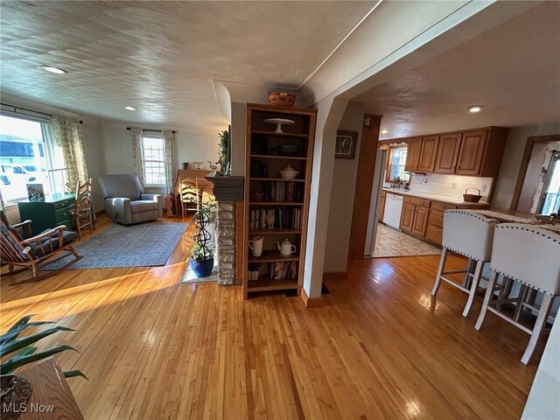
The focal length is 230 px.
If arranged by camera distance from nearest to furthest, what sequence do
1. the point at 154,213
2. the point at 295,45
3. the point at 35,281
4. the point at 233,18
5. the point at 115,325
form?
1. the point at 233,18
2. the point at 295,45
3. the point at 115,325
4. the point at 35,281
5. the point at 154,213

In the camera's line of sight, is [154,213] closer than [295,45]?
No

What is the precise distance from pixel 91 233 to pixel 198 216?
285cm

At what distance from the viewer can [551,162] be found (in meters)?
3.49

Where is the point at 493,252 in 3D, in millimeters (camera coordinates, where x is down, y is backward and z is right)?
(390, -2119, 1956)

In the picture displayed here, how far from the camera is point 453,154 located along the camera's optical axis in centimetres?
430

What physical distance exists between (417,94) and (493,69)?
0.69m

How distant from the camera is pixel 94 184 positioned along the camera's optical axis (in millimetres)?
5434

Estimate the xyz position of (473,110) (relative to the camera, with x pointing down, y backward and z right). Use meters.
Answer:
(-1.22, -2.84, 2.38)

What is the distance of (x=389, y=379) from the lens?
166cm

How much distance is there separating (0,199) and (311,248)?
4306mm

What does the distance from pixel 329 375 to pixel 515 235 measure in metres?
1.88

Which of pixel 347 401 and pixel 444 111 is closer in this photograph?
pixel 347 401

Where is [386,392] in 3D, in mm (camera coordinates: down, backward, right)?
(1237, -1565, 721)

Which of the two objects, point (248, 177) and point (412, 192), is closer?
point (248, 177)

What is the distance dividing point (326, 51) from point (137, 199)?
535 cm

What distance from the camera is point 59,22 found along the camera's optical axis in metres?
1.36

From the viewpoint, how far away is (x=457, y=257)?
403cm

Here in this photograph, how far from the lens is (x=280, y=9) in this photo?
44.7 inches

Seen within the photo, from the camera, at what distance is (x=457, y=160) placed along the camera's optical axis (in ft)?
14.0

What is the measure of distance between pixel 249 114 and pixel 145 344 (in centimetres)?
216

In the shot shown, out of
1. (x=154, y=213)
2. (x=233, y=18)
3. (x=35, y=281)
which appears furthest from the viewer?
(x=154, y=213)

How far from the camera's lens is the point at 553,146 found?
11.4 ft
